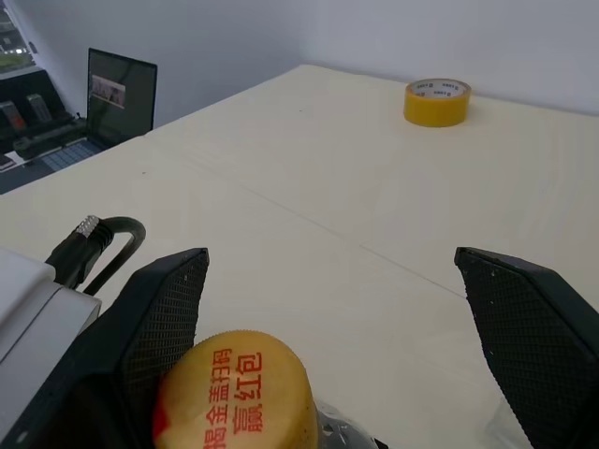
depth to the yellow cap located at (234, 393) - 69 millimeters.
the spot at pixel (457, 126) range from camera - 491 millimeters.
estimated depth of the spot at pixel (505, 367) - 79 millimeters.
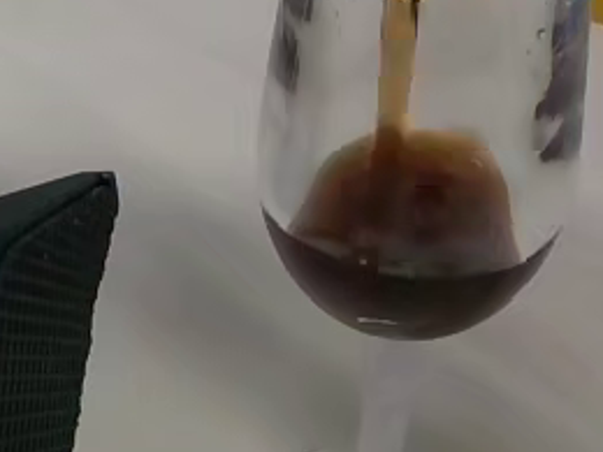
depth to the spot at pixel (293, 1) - 185 millimeters.
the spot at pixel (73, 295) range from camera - 91 millimeters.
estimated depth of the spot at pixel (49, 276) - 84 millimeters.
